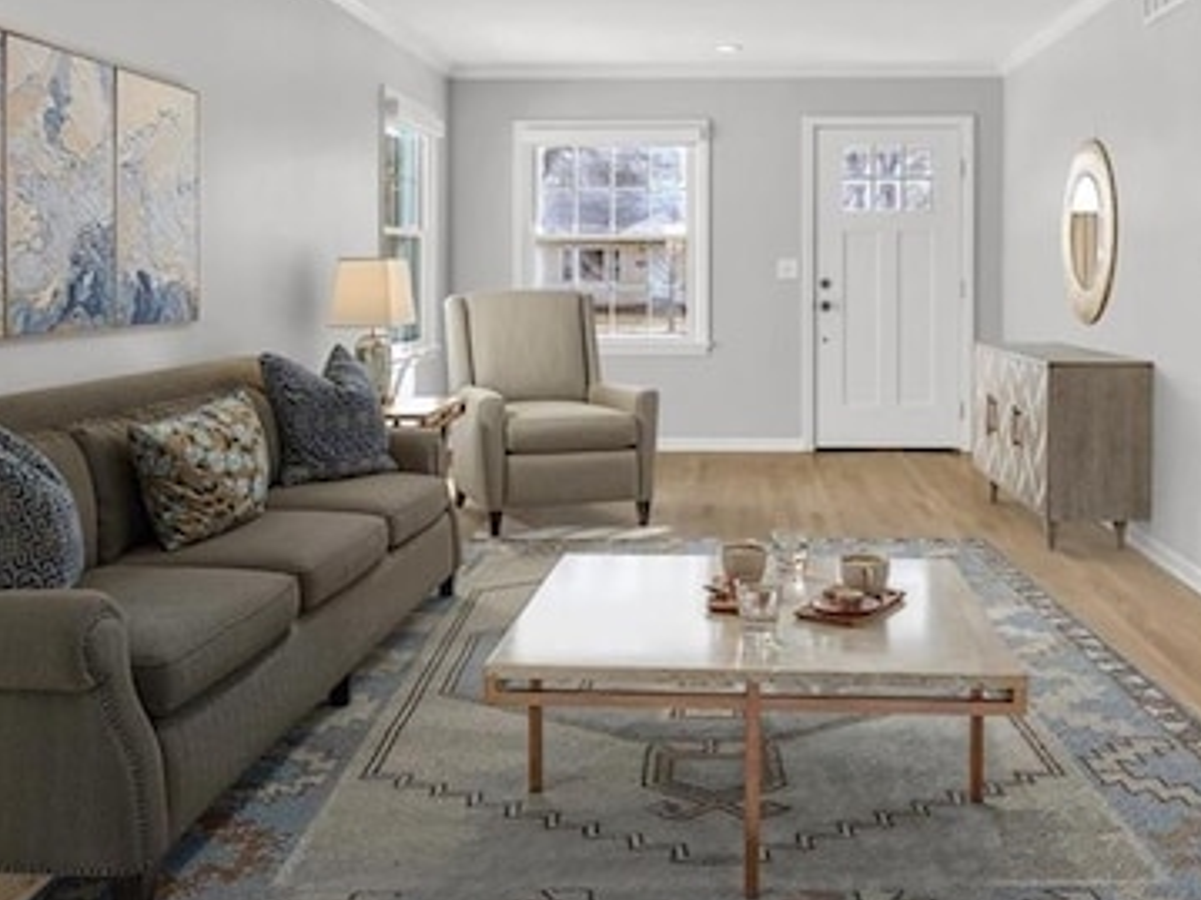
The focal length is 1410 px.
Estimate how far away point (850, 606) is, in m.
2.984
